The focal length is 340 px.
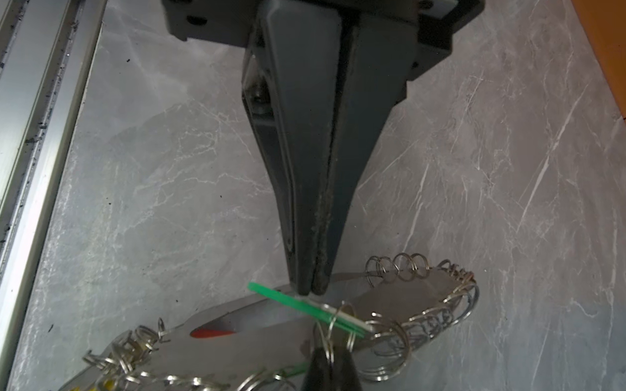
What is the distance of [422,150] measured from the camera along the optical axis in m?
0.319

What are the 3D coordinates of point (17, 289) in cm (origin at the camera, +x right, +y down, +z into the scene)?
(-15.3, 4.5, 18.6)

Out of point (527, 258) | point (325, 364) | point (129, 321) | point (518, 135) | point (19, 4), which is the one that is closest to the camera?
point (325, 364)

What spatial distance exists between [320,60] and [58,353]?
194 mm

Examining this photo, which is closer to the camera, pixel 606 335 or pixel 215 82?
pixel 215 82

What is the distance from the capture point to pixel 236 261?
0.226 metres

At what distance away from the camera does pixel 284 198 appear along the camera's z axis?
0.398 ft

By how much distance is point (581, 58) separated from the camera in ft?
1.719

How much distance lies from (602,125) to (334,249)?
0.573 m

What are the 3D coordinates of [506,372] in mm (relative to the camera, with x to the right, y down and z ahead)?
(158, 134, 274)

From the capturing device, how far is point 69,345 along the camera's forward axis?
18.4 cm

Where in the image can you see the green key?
(303, 303)

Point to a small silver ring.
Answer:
(332, 323)

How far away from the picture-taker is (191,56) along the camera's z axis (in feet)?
0.861

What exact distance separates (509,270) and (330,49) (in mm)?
304

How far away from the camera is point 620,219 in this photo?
409 mm

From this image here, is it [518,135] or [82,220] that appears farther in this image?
[518,135]

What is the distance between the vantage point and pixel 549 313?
0.312 m

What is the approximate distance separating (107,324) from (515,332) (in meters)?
0.307
